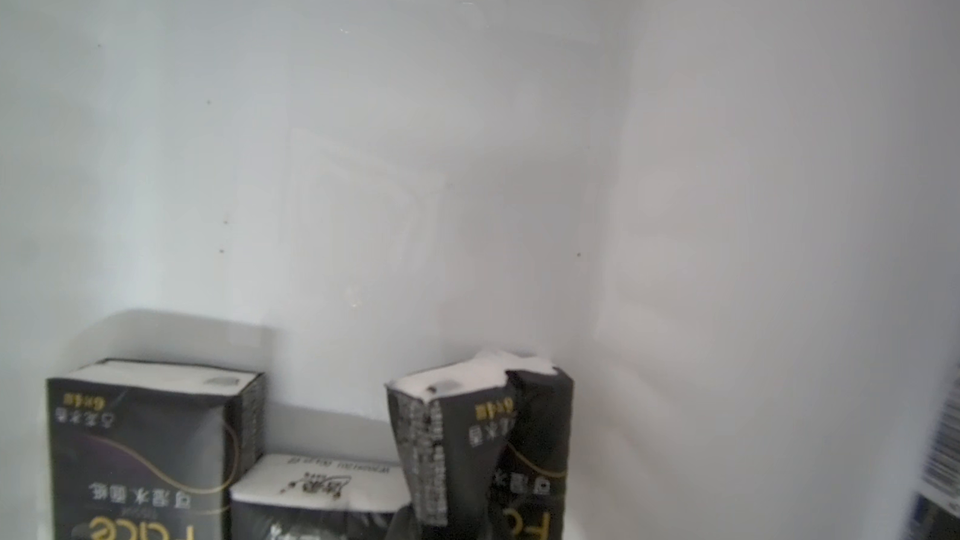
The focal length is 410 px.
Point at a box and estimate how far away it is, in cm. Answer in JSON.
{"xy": [157, 429], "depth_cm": 9.5}
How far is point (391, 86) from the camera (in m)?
0.103
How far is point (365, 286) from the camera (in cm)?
10.9
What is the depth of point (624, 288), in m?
0.106
